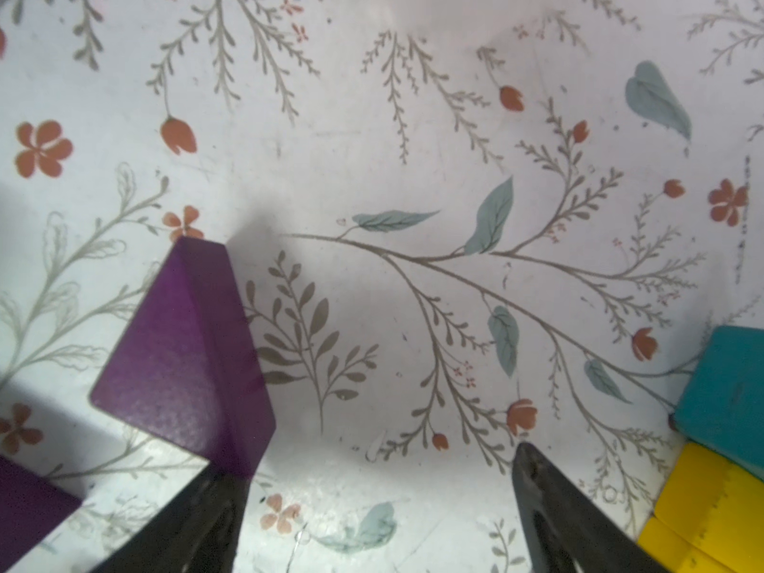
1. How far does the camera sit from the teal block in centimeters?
10.2cm
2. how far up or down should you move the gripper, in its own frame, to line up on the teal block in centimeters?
up: 0.9cm
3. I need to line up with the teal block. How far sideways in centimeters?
right: 12.0cm
